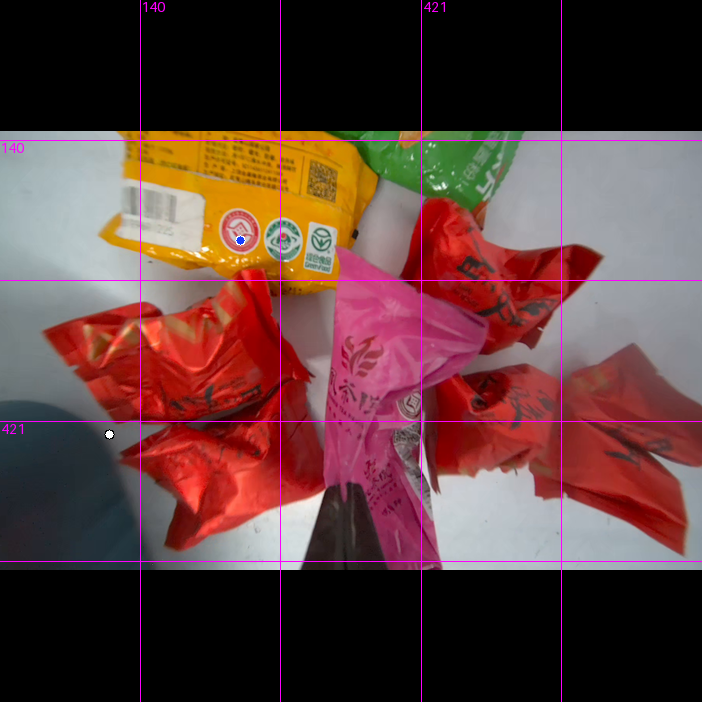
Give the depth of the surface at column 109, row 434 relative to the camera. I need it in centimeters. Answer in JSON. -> {"answer_cm": 13.0}
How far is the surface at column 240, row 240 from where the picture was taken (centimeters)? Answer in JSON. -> {"answer_cm": 10.1}
